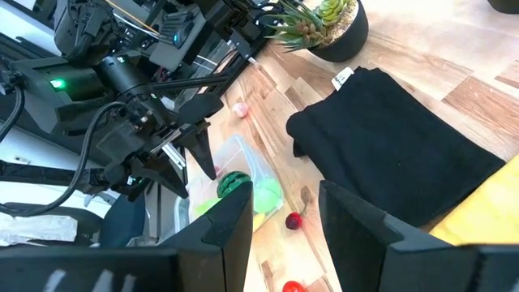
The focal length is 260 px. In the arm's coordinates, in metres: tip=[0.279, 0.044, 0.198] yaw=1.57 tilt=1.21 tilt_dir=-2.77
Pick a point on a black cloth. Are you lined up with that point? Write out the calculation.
Black cloth: pixel (383, 148)
Going straight down, the gripper lands at: (442, 276)
Error right in the picture: about -0.007 m
Error up in the picture: about 0.137 m
Picture right, in the arm's axes = (cos(yaw), sin(yaw)) = (cos(1.57), sin(1.57)) = (0.001, 1.000)
Picture up, in the arm's axes = (-sin(yaw), cos(yaw)) = (-1.000, 0.001)
Move = error right * picture right + error up * picture up = -0.007 * (0.001, 1.000) + 0.137 * (-1.000, 0.001) = (-0.137, -0.007) m
Goal = tip + move = (0.279, 0.044) + (-0.137, -0.007) = (0.142, 0.037) m
Distance to move = sqrt((-0.137)^2 + (-0.007)^2) = 0.137 m
Lined up (within 0.02 m)? 0.137 >= 0.02, so no
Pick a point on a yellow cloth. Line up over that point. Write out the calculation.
Yellow cloth: pixel (482, 222)
Going straight down, the gripper lands at: (442, 276)
Error right in the picture: about 0.044 m
Error up in the picture: about 0.034 m
Picture right, in the arm's axes = (cos(yaw), sin(yaw)) = (cos(1.57), sin(1.57)) = (0.001, 1.000)
Picture up, in the arm's axes = (-sin(yaw), cos(yaw)) = (-1.000, 0.001)
Move = error right * picture right + error up * picture up = 0.044 * (0.001, 1.000) + 0.034 * (-1.000, 0.001) = (-0.034, 0.044) m
Goal = tip + move = (0.279, 0.044) + (-0.034, 0.044) = (0.245, 0.088) m
Distance to move = sqrt((-0.034)^2 + 0.044^2) = 0.056 m
Lined up before the move (within 0.02 m)? 0.056 >= 0.02, so no
